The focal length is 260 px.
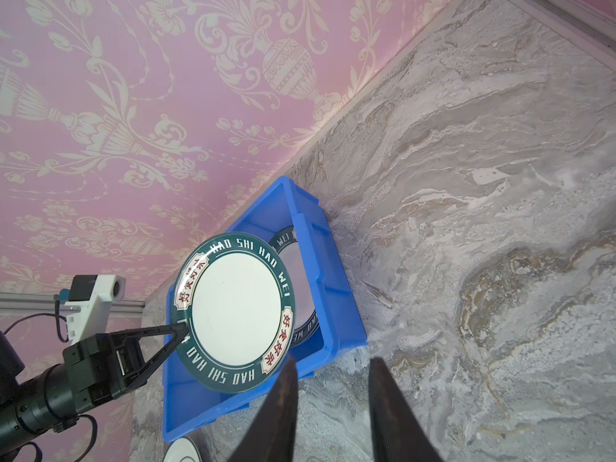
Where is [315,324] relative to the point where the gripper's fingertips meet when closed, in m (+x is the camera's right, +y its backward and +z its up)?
(0.005, -0.264, -0.072)

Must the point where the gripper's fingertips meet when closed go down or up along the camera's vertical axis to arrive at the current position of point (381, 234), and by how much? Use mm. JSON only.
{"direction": "up", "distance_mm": 44}

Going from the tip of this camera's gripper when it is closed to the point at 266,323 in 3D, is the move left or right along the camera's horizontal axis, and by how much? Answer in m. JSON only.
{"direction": "left", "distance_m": 0.058}

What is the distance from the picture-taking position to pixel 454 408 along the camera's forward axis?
25.5cm

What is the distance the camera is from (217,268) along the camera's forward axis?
0.370 metres

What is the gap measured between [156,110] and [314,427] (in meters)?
0.508

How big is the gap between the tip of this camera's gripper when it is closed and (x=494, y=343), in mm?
240

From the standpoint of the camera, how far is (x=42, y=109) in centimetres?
41.0

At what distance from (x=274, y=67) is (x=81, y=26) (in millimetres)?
238

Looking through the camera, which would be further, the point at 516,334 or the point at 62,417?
the point at 62,417

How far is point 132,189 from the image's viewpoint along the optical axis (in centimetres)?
55.6

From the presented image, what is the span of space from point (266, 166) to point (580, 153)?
505mm

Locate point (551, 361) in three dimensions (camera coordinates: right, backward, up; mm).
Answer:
(217, -213, -109)

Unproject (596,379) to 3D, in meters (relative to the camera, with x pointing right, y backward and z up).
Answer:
(0.237, -0.193, -0.114)

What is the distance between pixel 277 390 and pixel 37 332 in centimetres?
99.7

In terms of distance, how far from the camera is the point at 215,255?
0.370 m

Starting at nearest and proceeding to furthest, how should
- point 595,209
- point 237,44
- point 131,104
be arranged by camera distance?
1. point 595,209
2. point 237,44
3. point 131,104

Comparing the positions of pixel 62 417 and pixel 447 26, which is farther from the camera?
pixel 447 26

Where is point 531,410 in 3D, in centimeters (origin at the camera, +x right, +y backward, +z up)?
(20.0, -21.6, -15.0)

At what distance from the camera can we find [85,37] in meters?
0.351

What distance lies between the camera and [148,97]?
421mm

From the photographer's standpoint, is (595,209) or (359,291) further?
(359,291)

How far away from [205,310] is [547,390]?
0.383 metres

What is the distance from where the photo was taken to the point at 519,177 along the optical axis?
0.855ft

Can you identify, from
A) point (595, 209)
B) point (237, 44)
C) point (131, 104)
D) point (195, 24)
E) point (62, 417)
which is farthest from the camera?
point (131, 104)

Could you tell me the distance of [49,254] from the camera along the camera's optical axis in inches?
25.90

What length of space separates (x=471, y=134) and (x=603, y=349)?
238 millimetres
